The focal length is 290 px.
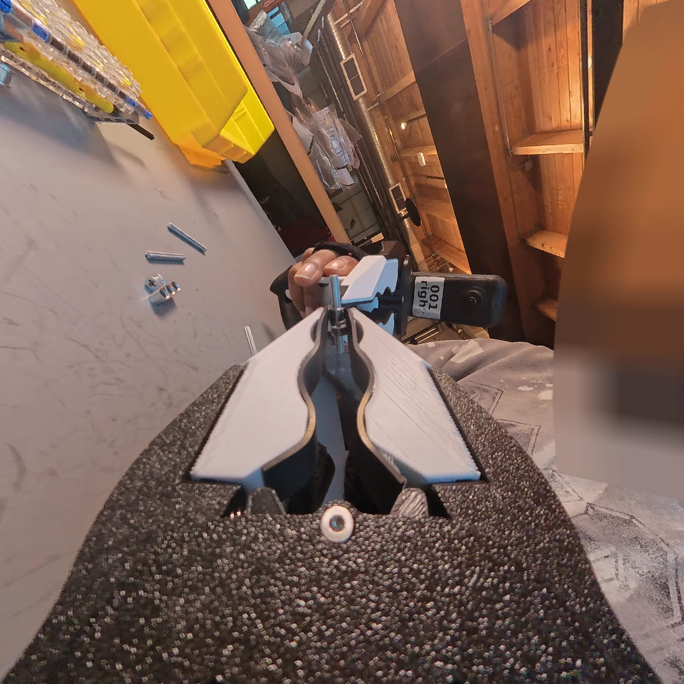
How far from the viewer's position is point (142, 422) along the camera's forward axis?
0.415 ft

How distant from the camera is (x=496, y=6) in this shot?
9.562ft

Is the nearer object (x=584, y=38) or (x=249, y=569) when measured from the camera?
(x=249, y=569)

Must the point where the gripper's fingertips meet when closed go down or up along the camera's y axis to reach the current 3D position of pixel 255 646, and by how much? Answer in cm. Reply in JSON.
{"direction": "down", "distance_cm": 5.6}

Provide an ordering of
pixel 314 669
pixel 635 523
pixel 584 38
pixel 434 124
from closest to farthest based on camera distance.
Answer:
pixel 314 669
pixel 635 523
pixel 584 38
pixel 434 124

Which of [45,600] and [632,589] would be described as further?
[632,589]

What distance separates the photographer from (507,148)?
11.597 feet

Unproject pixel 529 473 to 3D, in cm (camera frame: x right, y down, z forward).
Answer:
(4.2, 3.0, 6.5)

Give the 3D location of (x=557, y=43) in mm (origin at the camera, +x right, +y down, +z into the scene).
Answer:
(2060, -2851, 2746)

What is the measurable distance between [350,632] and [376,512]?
0.856 feet

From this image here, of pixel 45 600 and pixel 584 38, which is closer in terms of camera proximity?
pixel 45 600

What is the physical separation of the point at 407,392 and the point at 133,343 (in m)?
0.136

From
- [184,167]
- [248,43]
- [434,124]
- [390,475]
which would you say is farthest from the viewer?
[434,124]

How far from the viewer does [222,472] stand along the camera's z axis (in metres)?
0.064

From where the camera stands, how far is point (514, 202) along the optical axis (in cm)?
386.4

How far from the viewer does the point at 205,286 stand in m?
0.234

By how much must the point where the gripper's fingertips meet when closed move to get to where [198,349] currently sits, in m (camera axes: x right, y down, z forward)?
(-0.093, 0.019, 0.034)

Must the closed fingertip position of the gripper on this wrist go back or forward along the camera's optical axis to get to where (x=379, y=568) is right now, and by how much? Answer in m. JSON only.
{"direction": "back", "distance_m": 0.106}

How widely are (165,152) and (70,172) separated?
0.170 m

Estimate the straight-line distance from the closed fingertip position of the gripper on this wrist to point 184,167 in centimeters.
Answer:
30.0

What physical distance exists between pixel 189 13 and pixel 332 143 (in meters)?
0.421

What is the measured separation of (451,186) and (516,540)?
4.914 meters

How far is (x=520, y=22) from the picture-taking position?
9.731 feet

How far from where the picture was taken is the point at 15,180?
0.416ft

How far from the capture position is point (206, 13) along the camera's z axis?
0.263 metres

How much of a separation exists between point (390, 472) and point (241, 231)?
1.344 feet

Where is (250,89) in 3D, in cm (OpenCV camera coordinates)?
(-14.3, -39.4, 44.7)
